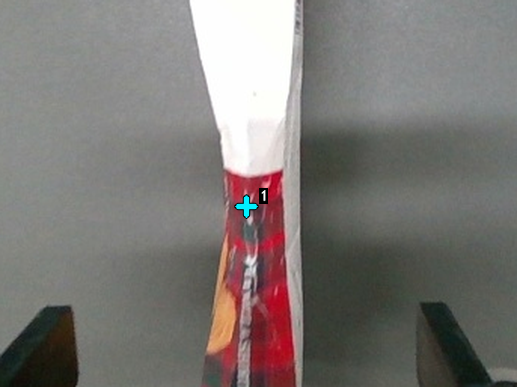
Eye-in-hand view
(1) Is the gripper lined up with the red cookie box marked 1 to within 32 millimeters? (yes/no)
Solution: yes
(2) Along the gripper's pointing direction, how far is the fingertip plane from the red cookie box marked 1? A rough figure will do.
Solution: 42 millimeters
